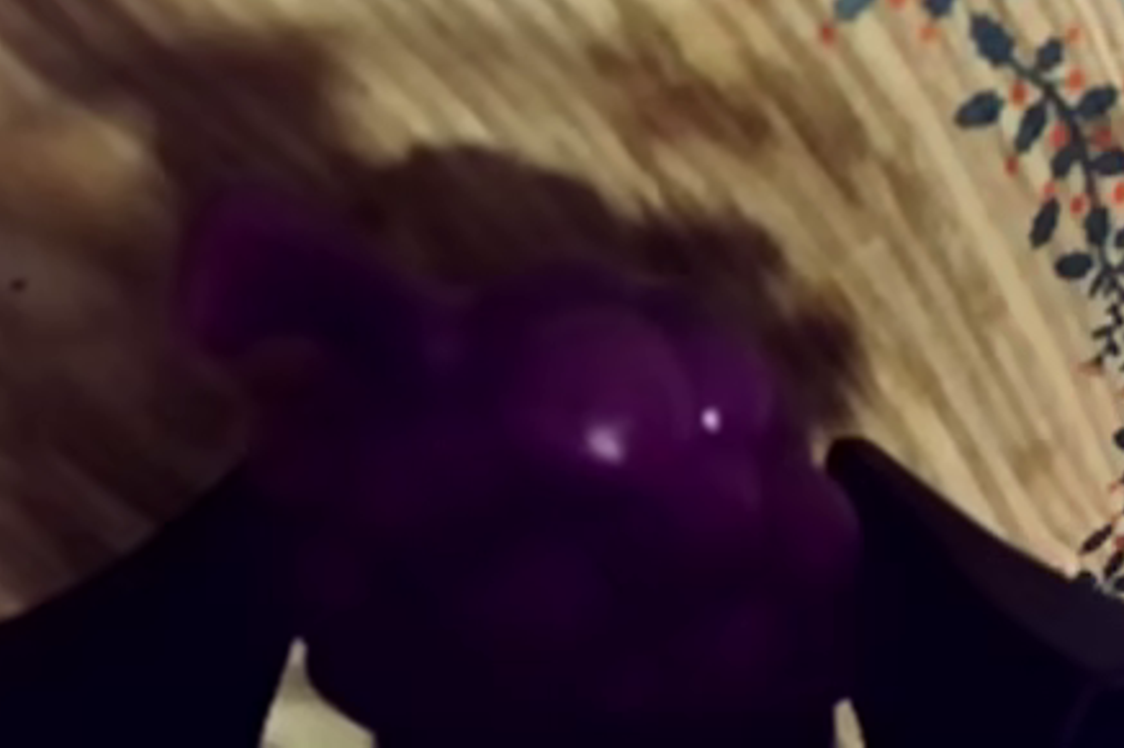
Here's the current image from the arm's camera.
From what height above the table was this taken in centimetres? The camera is at 12.4 centimeters.
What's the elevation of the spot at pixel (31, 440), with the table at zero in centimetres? Its height is 0.0 centimeters.
